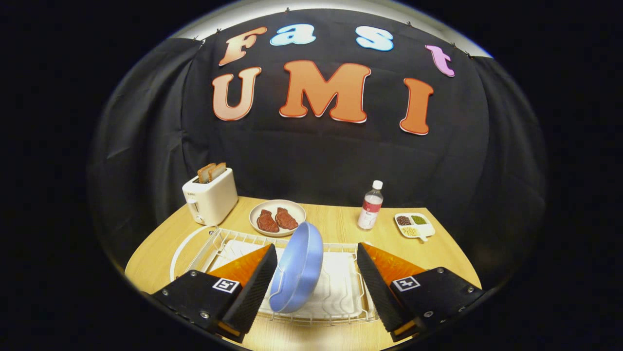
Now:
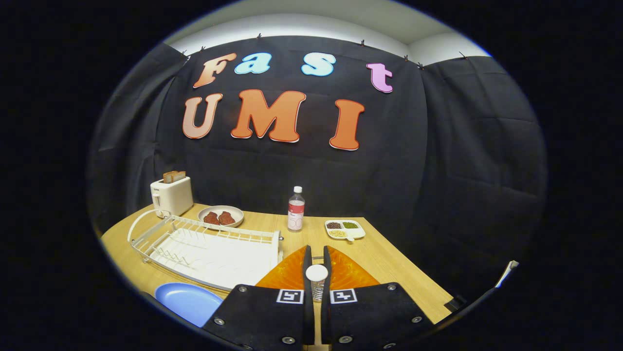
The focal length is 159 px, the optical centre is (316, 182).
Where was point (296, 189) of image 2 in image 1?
[375, 184]
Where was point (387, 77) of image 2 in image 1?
[447, 61]
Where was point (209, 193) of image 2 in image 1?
[255, 183]
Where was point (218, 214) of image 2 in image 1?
[273, 213]
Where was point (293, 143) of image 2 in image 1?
[359, 123]
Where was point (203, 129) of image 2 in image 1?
[241, 109]
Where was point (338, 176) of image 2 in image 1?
[407, 164]
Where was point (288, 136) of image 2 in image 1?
[353, 115]
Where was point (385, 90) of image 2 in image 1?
[448, 74]
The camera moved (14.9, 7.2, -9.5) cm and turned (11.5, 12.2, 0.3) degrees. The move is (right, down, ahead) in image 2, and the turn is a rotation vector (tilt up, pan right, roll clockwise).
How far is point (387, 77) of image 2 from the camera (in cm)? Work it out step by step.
In image 1: (447, 61)
Lens distortion: too large to triangulate
Depth ≈ 68.3 cm
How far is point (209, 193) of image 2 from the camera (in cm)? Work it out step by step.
In image 1: (255, 183)
Lens distortion: too large to triangulate
Depth ≈ 73.9 cm
